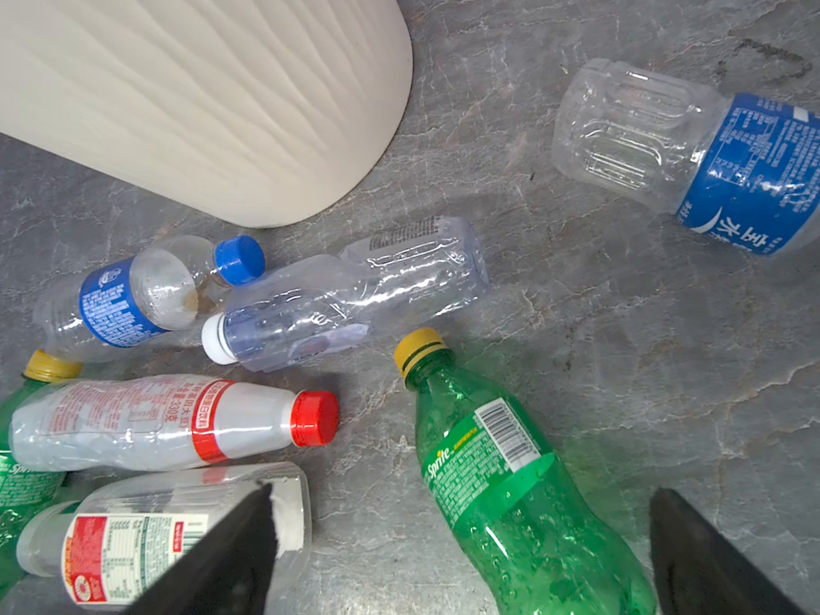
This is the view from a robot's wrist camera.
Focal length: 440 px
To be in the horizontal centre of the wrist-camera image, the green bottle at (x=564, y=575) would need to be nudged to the left.
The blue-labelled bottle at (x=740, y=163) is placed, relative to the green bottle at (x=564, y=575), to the right in this shot.
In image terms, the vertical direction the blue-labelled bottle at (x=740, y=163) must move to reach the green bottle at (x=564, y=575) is down.
